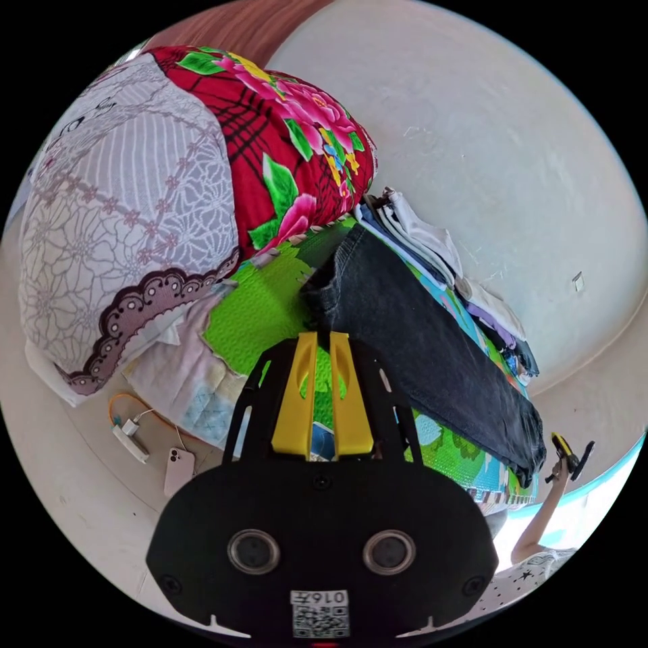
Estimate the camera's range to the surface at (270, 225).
20.0 centimeters.
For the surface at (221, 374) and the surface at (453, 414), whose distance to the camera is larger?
The surface at (453, 414).
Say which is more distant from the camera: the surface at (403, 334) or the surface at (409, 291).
The surface at (409, 291).
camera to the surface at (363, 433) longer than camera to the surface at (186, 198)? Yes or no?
No.
